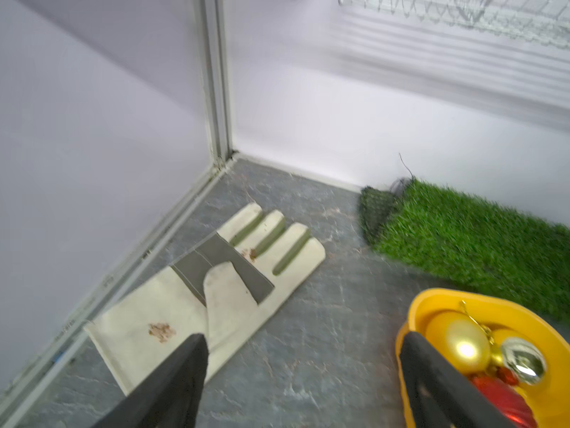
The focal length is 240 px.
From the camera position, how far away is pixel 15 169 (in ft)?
0.714

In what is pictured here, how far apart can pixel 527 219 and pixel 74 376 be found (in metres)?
0.617

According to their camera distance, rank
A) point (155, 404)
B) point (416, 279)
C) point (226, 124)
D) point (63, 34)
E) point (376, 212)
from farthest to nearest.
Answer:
point (226, 124) > point (376, 212) > point (416, 279) > point (63, 34) > point (155, 404)

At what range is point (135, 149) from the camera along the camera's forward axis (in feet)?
1.081

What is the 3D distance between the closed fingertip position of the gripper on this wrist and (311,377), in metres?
0.190

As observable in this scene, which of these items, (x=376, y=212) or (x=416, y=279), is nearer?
(x=416, y=279)

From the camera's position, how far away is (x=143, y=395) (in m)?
0.069

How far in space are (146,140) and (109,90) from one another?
7.3cm

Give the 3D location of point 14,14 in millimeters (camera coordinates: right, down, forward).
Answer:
(-210, -145, 198)

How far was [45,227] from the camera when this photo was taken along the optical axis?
0.247 m

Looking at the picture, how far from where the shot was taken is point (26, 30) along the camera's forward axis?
20.6cm

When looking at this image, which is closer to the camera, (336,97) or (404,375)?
(404,375)

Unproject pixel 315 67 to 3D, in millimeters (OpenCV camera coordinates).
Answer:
(51, -225, 388)

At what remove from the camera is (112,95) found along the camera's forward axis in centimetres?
28.7

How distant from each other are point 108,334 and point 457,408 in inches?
12.42

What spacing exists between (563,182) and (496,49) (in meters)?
0.259

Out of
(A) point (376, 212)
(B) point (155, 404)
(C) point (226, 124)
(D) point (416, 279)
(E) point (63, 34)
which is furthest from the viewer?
(C) point (226, 124)

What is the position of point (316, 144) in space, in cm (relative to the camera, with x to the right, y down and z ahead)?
(6.2, -12.7, 46.5)

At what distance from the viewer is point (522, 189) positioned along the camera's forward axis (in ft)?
1.311

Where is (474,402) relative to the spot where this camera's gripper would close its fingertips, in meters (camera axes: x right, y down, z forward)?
(0.037, -0.009, -0.044)

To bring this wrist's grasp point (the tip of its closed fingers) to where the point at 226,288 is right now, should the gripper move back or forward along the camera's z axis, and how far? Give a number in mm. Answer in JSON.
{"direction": "forward", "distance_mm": 206}

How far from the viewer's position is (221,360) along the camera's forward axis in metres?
0.252

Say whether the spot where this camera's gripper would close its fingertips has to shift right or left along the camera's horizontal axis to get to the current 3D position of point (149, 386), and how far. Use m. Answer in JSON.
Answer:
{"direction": "left", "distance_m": 0.045}

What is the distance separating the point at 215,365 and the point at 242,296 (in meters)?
0.071

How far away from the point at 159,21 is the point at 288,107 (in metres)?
0.218

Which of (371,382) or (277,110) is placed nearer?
(371,382)

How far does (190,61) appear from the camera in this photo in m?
0.402
